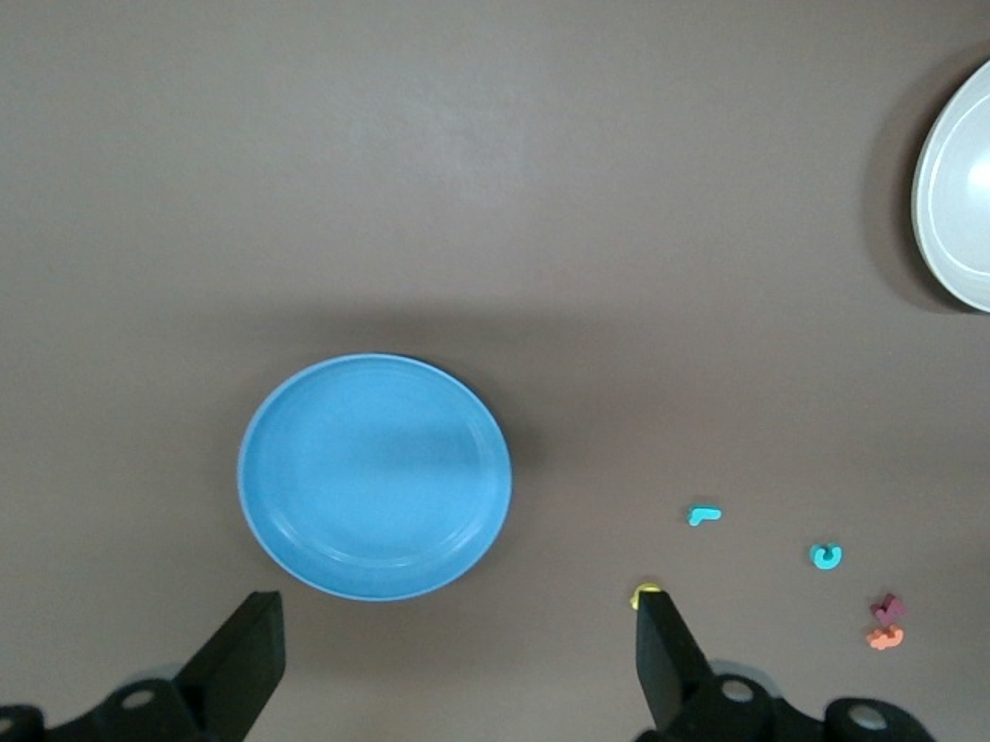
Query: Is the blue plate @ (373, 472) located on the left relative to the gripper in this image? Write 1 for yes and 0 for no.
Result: 1
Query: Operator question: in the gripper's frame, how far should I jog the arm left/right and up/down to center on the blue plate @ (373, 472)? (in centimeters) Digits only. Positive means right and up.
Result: [-8.7, -3.6]
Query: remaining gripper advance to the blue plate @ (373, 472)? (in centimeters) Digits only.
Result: 29.4
